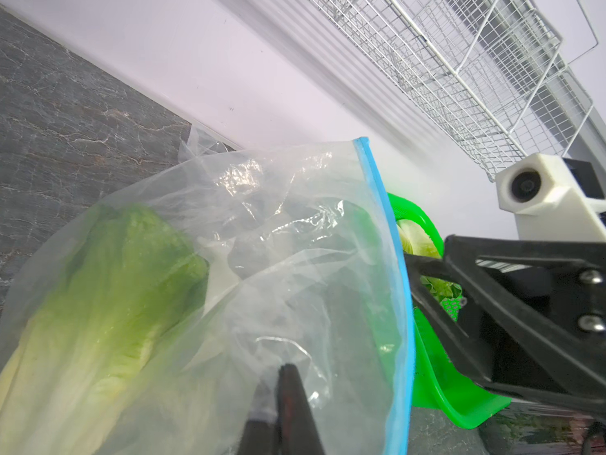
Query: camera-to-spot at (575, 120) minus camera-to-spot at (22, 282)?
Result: 27.2 cm
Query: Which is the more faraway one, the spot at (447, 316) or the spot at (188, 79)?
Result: the spot at (188, 79)
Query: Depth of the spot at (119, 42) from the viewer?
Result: 40.9 cm
